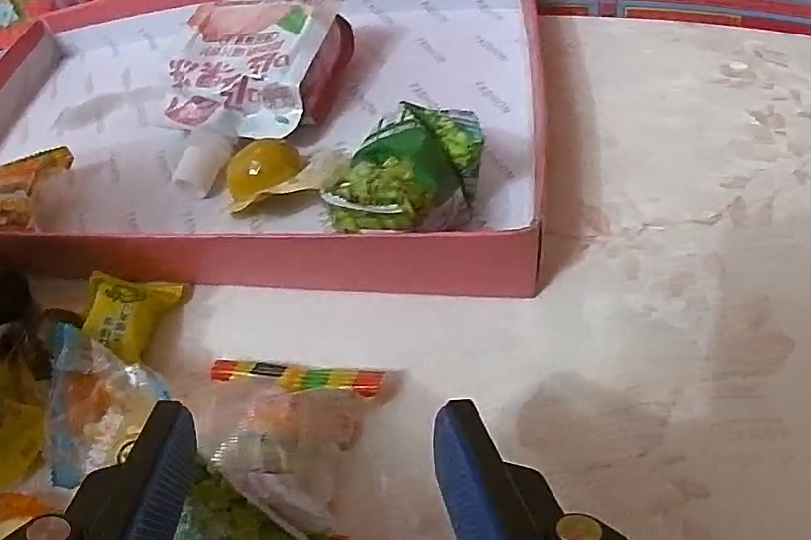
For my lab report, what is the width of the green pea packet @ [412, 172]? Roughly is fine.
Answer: Approx. 4 centimeters
